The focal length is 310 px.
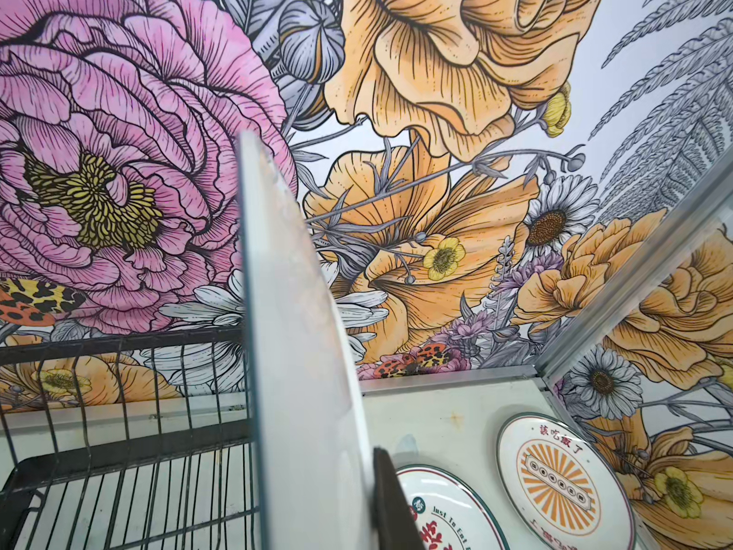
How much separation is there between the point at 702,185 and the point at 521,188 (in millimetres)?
267

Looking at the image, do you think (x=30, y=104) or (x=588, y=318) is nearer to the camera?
(x=30, y=104)

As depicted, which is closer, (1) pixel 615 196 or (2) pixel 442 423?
(1) pixel 615 196

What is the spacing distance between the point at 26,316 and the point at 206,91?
31.7 cm

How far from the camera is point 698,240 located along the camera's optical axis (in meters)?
0.453

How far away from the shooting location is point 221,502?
361mm

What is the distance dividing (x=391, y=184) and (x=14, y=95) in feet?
1.003

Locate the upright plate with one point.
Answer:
[299,333]

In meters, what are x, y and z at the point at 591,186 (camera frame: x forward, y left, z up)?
(0.400, -0.279, 0.102)

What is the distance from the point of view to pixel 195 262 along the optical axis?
0.333 meters

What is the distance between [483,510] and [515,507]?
0.169 feet

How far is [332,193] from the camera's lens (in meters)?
0.324

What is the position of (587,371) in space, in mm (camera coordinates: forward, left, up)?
(603, -424, -175)

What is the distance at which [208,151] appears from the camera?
0.894ft

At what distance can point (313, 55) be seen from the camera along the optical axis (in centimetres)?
25.2

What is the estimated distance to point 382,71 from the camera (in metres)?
0.270

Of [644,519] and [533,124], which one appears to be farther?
[644,519]

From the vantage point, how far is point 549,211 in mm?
410
